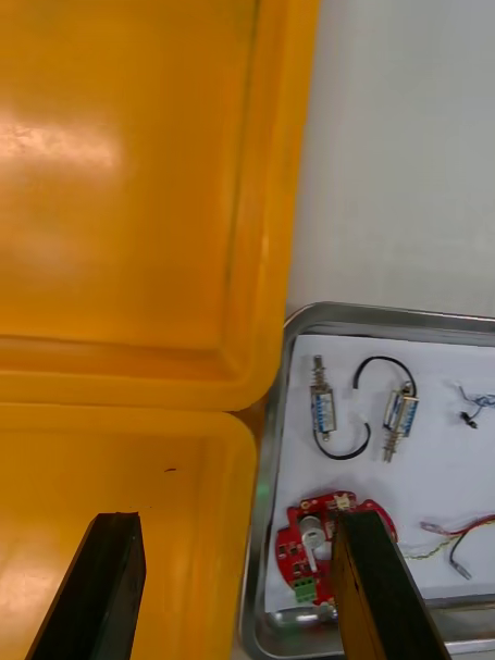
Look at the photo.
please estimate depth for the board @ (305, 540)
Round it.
30 cm.
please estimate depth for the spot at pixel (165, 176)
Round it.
26 cm.
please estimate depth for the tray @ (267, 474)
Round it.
28 cm.
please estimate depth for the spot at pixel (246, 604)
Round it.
30 cm.
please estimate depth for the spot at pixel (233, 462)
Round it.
23 cm.
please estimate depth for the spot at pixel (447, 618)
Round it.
34 cm.
